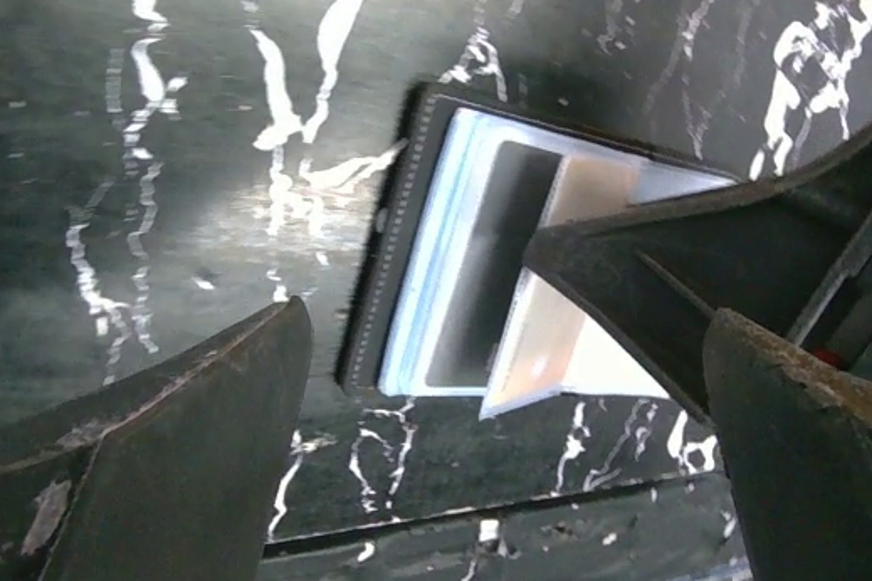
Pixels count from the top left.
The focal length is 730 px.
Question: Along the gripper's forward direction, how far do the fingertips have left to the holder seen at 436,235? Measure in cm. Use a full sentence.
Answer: Looking down the gripper's axis, the fingertips are behind the holder seen at 436,235 by 6.5 cm.

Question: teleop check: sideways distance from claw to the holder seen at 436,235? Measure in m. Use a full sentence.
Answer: Measured left/right from the fingertips, the holder seen at 436,235 sits 0.022 m left.

